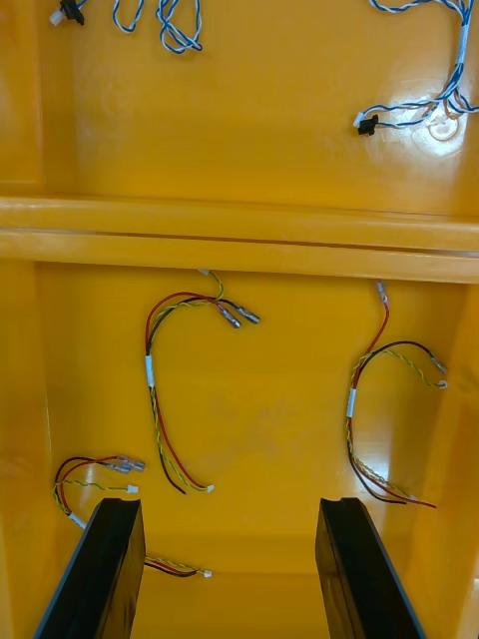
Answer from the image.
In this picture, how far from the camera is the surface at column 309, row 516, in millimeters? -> About 324 mm.
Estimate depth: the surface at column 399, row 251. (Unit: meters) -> It's 0.208 m away.
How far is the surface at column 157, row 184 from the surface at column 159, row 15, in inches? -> Best guess: 3.7 in.
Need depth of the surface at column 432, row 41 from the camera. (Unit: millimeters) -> The camera is 237 mm from the surface at column 432, row 41.
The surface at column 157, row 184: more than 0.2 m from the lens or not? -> Yes.
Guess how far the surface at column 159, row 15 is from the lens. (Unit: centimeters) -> It's 22.8 cm away.
